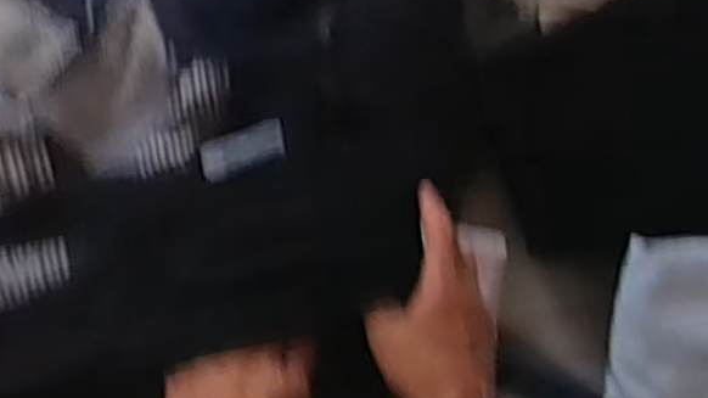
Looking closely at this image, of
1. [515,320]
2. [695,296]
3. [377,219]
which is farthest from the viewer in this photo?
[515,320]

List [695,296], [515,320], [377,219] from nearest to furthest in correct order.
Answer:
[377,219] → [695,296] → [515,320]

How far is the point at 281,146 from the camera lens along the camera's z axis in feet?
2.233

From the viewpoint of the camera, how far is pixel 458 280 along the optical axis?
572 mm

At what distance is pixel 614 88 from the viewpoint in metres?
0.766

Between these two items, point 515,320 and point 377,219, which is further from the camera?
point 515,320

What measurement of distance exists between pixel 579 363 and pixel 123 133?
0.450m

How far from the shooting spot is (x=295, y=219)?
0.674 m

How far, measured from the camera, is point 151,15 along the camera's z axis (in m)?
0.717

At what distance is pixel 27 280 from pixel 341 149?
24.6 cm

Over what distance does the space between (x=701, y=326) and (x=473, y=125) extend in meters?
0.277

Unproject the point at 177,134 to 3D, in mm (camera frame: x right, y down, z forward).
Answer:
(-136, -49, 700)

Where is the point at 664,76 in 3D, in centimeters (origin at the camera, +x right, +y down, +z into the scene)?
(27.3, -10.8, 75.6)

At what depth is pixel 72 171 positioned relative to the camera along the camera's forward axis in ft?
2.260

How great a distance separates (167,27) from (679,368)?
519mm

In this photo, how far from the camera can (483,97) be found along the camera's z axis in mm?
818

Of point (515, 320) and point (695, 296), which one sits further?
point (515, 320)

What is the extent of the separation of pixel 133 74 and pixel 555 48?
35.9 centimetres

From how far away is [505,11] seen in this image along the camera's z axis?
2.833 ft

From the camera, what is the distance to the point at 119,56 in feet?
2.339

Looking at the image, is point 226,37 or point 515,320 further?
point 515,320

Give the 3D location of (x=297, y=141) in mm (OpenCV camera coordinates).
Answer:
(-43, -44, 697)

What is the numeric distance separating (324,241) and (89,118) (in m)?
0.207
